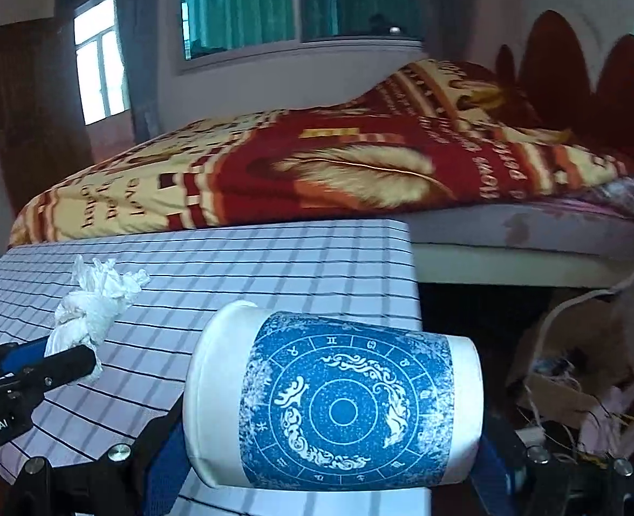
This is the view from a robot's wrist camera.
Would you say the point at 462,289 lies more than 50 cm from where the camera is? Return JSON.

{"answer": true}

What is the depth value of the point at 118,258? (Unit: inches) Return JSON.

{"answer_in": 22.4}

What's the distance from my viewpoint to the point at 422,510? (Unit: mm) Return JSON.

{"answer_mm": 168}

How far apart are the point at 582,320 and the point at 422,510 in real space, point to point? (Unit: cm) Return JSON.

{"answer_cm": 85.6}

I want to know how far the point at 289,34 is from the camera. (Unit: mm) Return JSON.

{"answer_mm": 1747}

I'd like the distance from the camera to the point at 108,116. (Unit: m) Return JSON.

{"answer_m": 2.255}

